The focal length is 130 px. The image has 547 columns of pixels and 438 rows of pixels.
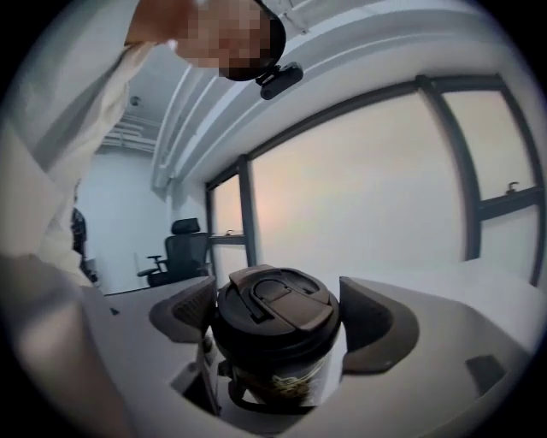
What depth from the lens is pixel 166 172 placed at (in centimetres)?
176.5

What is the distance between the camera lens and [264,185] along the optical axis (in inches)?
51.17

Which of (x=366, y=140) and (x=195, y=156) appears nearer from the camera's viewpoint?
(x=366, y=140)

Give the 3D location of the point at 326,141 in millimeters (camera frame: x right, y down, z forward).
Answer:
(404, -580, 890)

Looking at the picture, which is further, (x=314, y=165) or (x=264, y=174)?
(x=264, y=174)

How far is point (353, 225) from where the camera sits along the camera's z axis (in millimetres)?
785

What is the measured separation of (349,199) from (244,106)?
117.0cm

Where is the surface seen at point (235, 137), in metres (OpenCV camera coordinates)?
(-0.367, -0.747, 1.093)

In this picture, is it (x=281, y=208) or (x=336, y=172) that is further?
(x=281, y=208)

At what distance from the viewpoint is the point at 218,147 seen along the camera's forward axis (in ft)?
4.024

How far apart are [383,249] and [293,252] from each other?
674 mm

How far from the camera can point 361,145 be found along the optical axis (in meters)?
0.729

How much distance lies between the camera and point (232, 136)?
3.522 feet

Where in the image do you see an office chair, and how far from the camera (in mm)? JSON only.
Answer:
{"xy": [175, 249], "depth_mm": 1266}

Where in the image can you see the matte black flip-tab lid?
(274, 299)

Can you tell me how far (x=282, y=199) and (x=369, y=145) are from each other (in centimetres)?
80.1

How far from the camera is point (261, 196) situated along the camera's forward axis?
1.333 m

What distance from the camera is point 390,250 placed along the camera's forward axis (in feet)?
2.064

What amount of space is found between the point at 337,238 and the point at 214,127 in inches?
59.87
